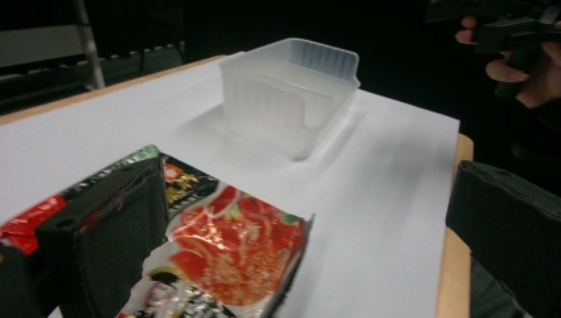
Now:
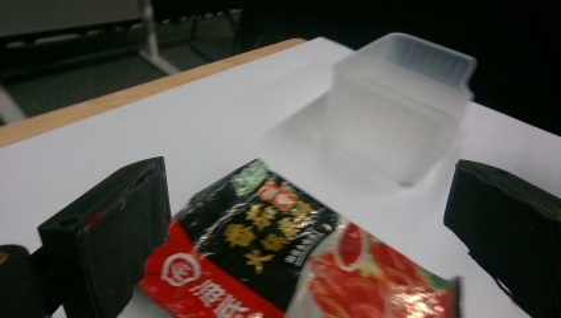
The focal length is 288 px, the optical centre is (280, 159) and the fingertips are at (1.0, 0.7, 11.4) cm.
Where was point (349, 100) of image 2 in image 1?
[238, 91]
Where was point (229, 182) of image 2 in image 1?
[121, 163]
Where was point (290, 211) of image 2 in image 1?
[175, 181]
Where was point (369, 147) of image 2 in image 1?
[262, 130]
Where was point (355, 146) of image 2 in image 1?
[251, 132]
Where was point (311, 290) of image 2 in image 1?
[176, 234]
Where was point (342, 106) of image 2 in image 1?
[232, 97]
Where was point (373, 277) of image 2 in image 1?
[234, 220]
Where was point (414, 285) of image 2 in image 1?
[269, 222]
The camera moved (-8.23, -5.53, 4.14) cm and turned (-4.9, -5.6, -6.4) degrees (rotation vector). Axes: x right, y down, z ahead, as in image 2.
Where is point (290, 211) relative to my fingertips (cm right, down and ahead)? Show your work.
In image 1: (175, 181)
Lens distortion: small
With the camera's turn undone = (175, 181) rotated by (4.9, 5.6, 6.4) degrees = (206, 146)
Parallax in x = 206 − 290 = -84 px
Pixels from centre = 206 − 280 = -74 px
Depth = (focal length × move right − pixels from centre × move ahead) ÷ parallax = (288 × (-8.23) − (-74) × 4.14) ÷ (-84) = (-2370.24 − (-306.36)) ÷ (-84) = -2063.88 ÷ (-84) = 24.6 cm
Right of the camera = (x − centre x) × depth ÷ focal length = (290 − 280) × 24.6 ÷ 288 = 0.9 cm
Down from the camera = (y − centre y) × depth ÷ focal length = (211 − 159) × 24.6 ÷ 288 = 4.4 cm
Offset = (right, down, depth) − fingertips = (0.9, 4.4, 24.6) − (1.0, 0.7, 11.4) = (-0.1, 3.7, 13.2) cm
If I closed now, would that point be between the fingertips? no
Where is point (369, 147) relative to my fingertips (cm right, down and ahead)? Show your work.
In image 1: (262, 130)
Lens distortion: small
With the camera's turn undone = (262, 130) rotated by (4.9, 5.6, 6.4) degrees = (295, 105)
Parallax in x = 295 − 369 = -74 px
Pixels from centre = 295 − 280 = 15 px
Depth = (focal length × move right − pixels from centre × move ahead) ÷ parallax = (288 × (-8.23) − 15 × 4.14) ÷ (-74) = (-2370.24 − 62.1) ÷ (-74) = -2432.34 ÷ (-74) = 32.9 cm
Right of the camera = (x − centre x) × depth ÷ focal length = (369 − 280) × 32.9 ÷ 288 = 10.2 cm
Down from the camera = (y − centre y) × depth ÷ focal length = (147 − 159) × 32.9 ÷ 288 = -1.4 cm
Offset = (right, down, depth) − fingertips = (10.2, -1.4, 32.9) − (1.0, 0.7, 11.4) = (9.2, -2.1, 21.5) cm
If I closed now, would that point be between the fingertips? no
